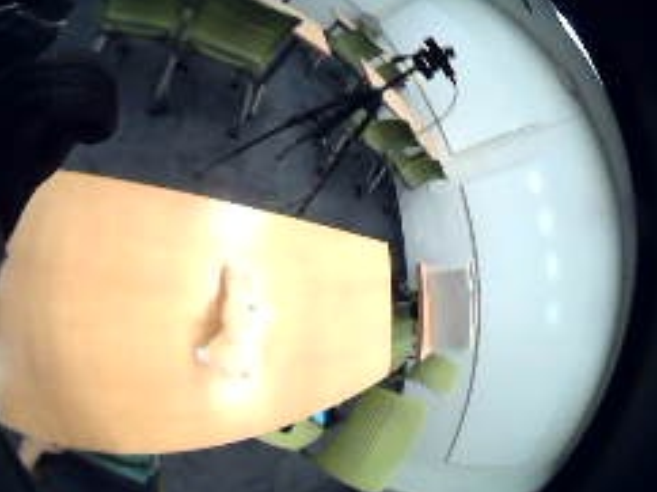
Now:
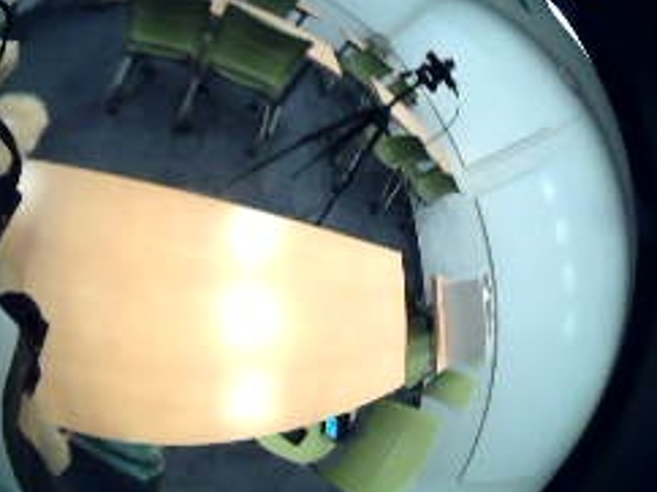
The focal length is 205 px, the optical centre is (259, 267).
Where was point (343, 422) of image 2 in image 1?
[330, 412]
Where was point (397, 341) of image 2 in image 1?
[383, 336]
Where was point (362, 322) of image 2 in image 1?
[349, 317]
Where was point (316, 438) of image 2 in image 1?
[305, 426]
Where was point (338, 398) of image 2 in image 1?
[324, 397]
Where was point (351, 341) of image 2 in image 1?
[338, 338]
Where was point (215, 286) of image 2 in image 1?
[195, 293]
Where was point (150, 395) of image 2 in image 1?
[136, 410]
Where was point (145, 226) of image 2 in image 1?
[113, 231]
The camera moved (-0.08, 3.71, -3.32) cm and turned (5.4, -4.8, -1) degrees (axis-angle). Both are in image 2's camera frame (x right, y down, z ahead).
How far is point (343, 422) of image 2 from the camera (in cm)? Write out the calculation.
Match in image 1: (330, 412)
Lens distortion: too large to triangulate
Estimated depth ≈ 75.9 cm
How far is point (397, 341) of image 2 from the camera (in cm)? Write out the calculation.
Match in image 1: (383, 336)
Lens distortion: too large to triangulate
Estimated depth ≈ 56.3 cm
